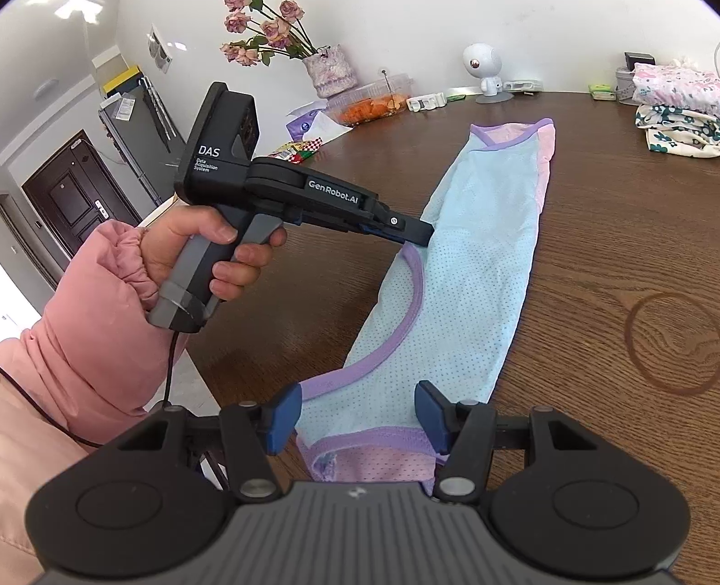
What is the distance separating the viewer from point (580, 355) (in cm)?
16.8

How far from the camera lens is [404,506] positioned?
0.161ft

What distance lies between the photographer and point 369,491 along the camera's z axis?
0.053 metres

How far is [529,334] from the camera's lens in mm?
196

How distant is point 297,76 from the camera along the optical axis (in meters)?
1.126

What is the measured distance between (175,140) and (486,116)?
3.120 m

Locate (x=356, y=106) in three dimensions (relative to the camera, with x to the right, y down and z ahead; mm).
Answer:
(-8, -503, 823)

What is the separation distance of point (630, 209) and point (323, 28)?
1.046 metres

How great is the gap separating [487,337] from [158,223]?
9.97 inches

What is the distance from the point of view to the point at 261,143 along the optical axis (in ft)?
5.682

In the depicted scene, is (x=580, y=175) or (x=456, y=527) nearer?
(x=456, y=527)

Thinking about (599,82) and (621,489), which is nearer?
(621,489)

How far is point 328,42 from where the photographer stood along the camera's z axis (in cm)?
88.2

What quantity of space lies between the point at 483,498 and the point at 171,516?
0.182 ft

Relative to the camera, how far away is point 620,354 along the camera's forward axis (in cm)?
15.4

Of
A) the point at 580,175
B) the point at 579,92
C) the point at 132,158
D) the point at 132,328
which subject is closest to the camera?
the point at 132,328

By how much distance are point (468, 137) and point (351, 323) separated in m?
0.384

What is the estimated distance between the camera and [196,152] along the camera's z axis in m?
0.200

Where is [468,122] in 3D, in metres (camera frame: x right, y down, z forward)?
(0.196, -0.308, 0.540)

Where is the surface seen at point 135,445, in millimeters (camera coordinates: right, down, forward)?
(-54, 36, 63)

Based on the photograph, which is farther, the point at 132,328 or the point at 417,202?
the point at 417,202

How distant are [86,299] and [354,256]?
0.254 m

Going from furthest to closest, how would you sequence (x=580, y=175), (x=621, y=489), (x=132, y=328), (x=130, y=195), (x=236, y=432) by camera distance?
(x=130, y=195)
(x=580, y=175)
(x=132, y=328)
(x=236, y=432)
(x=621, y=489)
